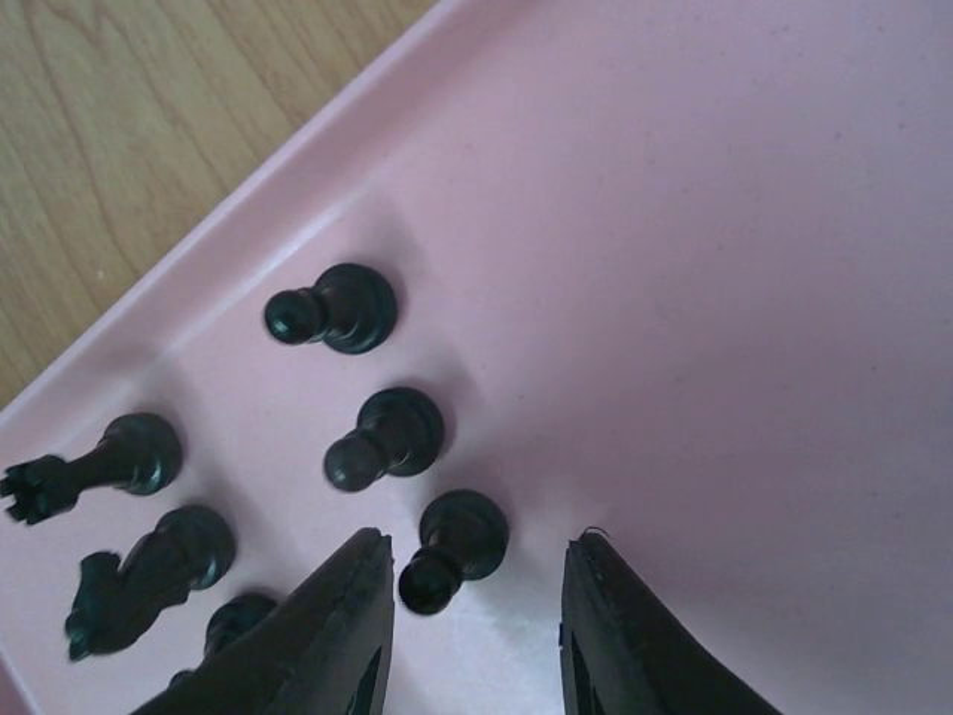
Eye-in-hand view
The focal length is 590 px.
(1) State whether the pink tray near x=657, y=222 appears left or right of the gripper.
Solution: right
(2) In the gripper frame, what is the left/right and up/down move toward the black pawn near x=465, y=529? I need it in cm.
Solution: left 0.3, then up 0.5
(3) Forward gap along the tool axis between gripper tips and the pink tray? I need it in cm.
Solution: 1.6
